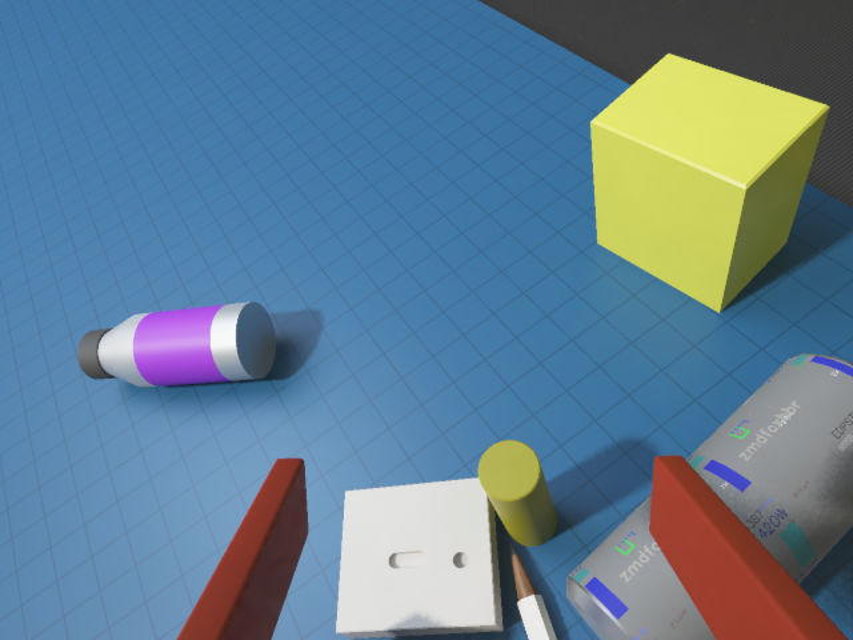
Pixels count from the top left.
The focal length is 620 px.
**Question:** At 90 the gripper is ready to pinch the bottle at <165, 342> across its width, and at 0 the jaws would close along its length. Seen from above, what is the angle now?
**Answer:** about 4 deg

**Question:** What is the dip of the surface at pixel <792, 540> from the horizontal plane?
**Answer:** about 40 deg

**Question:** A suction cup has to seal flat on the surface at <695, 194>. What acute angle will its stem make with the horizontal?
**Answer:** about 0 deg

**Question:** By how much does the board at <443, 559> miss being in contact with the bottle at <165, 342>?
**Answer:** about 0.09 metres

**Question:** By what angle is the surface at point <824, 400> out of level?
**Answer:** about 9 deg

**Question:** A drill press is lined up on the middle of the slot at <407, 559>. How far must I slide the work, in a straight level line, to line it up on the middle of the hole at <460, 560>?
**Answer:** about 0.02 metres

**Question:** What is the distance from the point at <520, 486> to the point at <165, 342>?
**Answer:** about 0.22 metres

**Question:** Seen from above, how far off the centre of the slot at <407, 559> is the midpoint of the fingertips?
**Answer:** about 0.06 metres

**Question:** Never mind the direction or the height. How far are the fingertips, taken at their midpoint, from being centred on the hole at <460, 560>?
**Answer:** about 0.03 metres

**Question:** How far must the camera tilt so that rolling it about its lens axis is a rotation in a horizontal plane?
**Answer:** about 37 deg

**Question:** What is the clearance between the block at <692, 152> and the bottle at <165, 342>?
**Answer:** about 0.19 metres

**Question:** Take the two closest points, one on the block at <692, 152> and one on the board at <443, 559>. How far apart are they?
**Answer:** about 0.14 metres

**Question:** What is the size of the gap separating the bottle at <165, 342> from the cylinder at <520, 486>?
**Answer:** about 0.15 metres

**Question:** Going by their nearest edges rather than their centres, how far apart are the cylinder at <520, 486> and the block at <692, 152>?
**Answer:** about 0.13 metres

